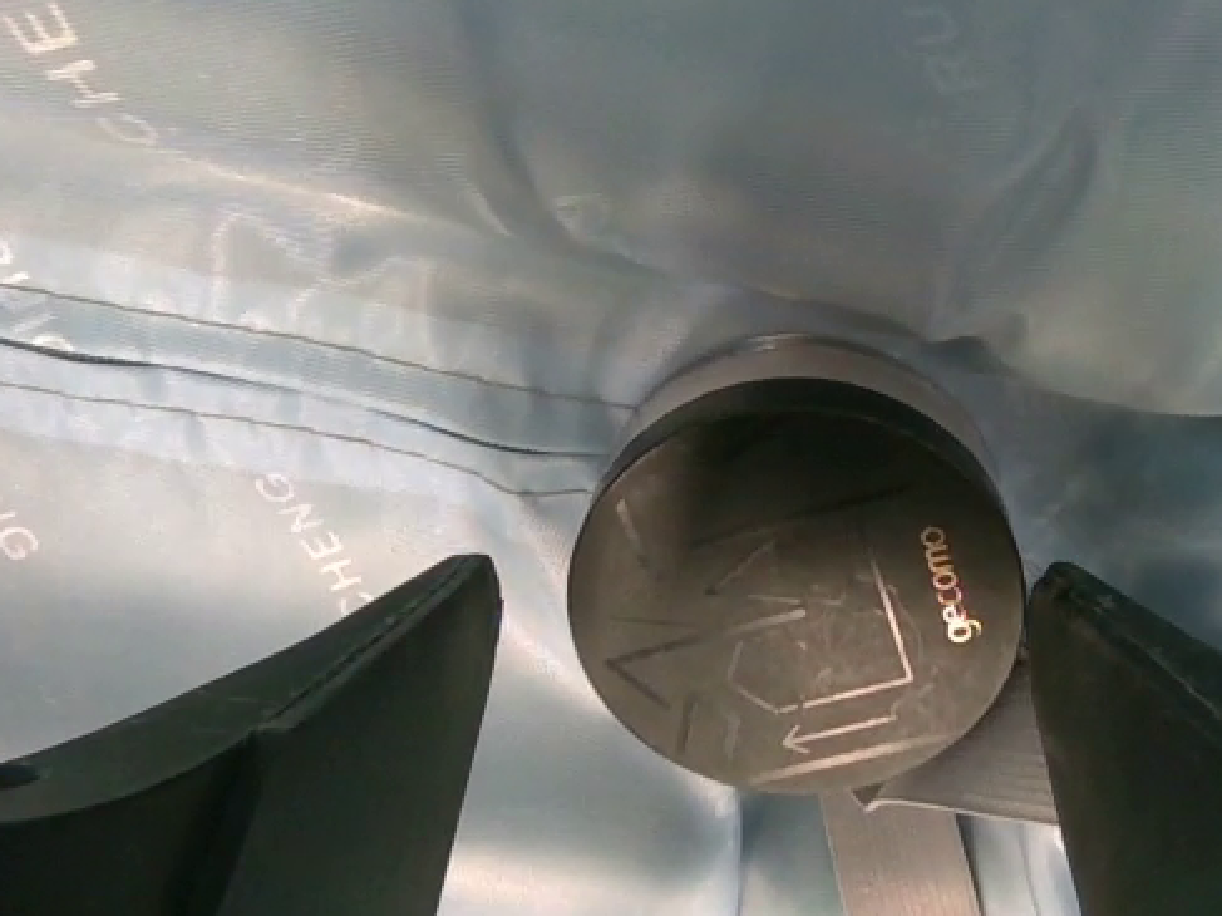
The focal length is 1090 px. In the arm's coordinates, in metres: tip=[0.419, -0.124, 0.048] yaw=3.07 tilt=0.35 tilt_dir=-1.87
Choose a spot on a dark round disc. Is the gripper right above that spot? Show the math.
Dark round disc: pixel (801, 598)
Where the gripper would land: (753, 578)
Offset right in the picture ≈ 0.006 m
Offset up in the picture ≈ 0.000 m
Picture right, in the arm's axes = (cos(yaw), sin(yaw)) = (cos(3.07), sin(3.07)) = (-0.997, 0.072)
Picture up, in the arm's axes = (-sin(yaw), cos(yaw)) = (-0.072, -0.997)
Move = offset right × picture right + offset up × picture up = 0.006 × (-0.997, 0.072) + 0.000 × (-0.072, -0.997) = (-0.006, 0.000) m
Goal = tip + move = (0.419, -0.124) + (-0.006, 0.000) = (0.413, -0.124) m
Distance to move = √((-0.006)² + 0.000²) = 0.006 m
Lined up (within 0.02 m)? 0.006 < 0.02, so yes
